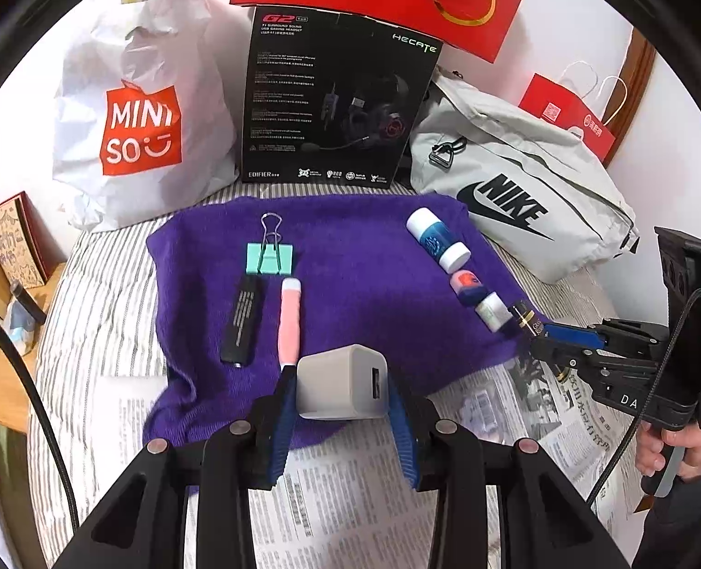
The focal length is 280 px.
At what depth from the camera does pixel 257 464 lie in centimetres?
6.3

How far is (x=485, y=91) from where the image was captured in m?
0.36

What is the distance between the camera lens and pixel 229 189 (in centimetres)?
32.5

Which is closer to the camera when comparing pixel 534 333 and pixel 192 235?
pixel 534 333

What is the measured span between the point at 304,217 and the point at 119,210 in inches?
8.40

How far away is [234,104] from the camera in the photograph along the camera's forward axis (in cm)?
25.7

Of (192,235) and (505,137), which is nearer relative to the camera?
(192,235)

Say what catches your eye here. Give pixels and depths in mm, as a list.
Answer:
- green binder clip (269, 254): 244 mm
- black stick (244, 324): 203 mm
- white USB charger cube (344, 382): 95 mm
- orange label (468, 280): 275 mm
- white Miniso bag (140, 121): 160 mm
- black headset box (337, 103): 277 mm

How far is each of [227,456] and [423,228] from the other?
0.29 m

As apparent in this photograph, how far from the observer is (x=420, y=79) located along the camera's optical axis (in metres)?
0.26

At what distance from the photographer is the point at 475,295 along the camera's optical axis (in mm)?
267

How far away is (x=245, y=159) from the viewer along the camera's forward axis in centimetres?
30.8

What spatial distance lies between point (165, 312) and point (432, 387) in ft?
0.71

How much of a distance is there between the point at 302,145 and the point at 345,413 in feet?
1.03

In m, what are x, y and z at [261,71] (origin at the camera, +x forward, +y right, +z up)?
(0.224, -0.091, 0.227)

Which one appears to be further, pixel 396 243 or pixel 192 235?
pixel 396 243

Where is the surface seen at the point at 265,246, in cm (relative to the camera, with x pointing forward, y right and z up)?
(24.1, -7.5, 3.4)

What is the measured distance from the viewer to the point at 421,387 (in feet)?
0.69
